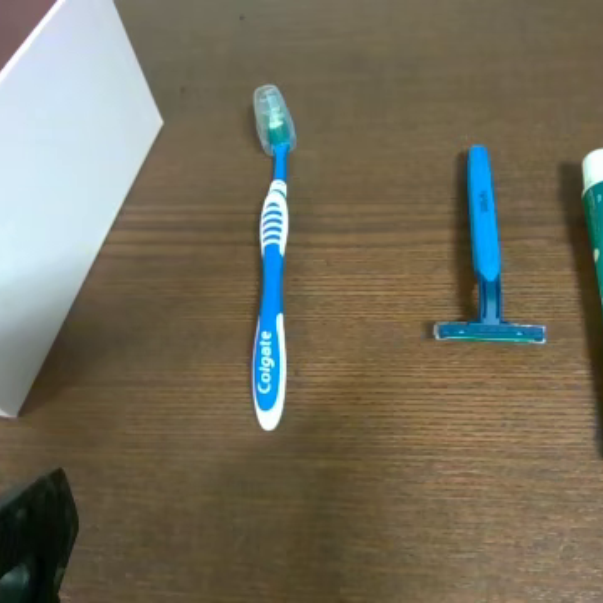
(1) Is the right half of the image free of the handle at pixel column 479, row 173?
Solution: no
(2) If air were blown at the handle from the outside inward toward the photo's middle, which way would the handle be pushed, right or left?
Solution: left
